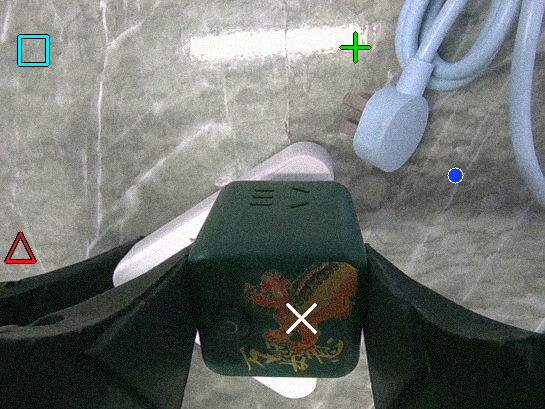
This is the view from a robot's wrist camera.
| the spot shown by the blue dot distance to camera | 186 millimeters |
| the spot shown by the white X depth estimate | 122 millimeters |
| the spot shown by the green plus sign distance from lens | 183 millimeters |
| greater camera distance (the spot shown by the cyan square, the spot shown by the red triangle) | the spot shown by the red triangle |
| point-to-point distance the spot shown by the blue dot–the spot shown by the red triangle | 332 millimeters |
